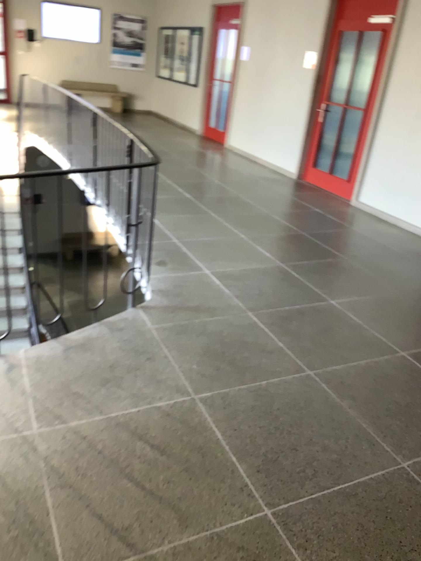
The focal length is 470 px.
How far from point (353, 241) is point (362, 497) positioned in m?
3.24

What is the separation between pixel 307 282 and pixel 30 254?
213 centimetres

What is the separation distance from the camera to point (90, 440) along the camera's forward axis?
1.96 m

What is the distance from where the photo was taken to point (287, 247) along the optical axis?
14.3 ft

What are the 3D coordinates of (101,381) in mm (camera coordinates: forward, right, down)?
(2318, -542, 503)

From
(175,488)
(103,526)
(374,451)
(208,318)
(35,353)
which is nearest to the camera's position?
(103,526)

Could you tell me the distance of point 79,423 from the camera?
204 cm

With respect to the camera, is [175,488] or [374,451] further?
[374,451]

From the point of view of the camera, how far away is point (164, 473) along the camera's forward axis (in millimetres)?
1845

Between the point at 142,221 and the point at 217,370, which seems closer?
the point at 217,370

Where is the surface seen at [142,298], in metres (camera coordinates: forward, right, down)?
(3.15, -0.46, 0.13)

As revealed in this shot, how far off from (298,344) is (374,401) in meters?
0.58

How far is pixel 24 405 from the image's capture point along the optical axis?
2.10 meters

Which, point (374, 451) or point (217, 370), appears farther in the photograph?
point (217, 370)

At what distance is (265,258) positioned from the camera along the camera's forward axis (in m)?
4.06

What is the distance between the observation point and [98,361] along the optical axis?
8.07 ft

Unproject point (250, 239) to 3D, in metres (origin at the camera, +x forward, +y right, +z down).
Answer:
(4.47, 0.36, -0.38)

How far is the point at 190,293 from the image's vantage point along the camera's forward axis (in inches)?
130

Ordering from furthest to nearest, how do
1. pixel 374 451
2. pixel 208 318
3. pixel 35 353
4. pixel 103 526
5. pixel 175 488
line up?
pixel 208 318, pixel 35 353, pixel 374 451, pixel 175 488, pixel 103 526

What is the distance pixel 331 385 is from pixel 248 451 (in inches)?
27.9

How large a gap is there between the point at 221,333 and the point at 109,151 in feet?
7.56

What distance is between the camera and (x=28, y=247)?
91.6 inches

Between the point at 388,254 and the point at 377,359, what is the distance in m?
1.97
